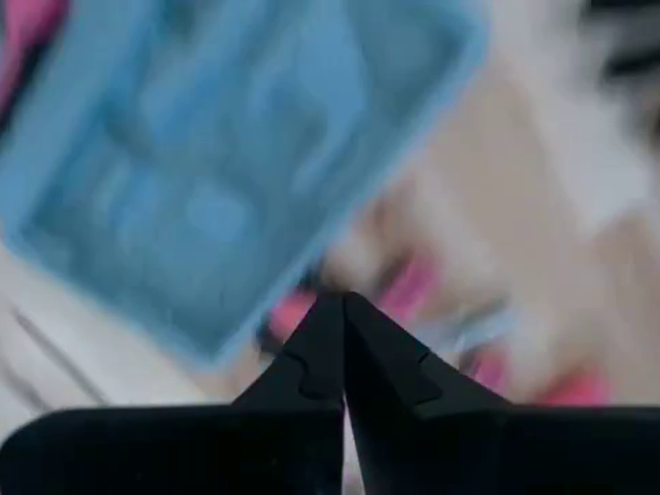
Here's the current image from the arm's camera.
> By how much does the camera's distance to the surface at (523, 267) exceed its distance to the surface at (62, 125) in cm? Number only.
4.3
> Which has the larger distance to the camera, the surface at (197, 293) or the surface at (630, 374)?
surface at (630, 374)
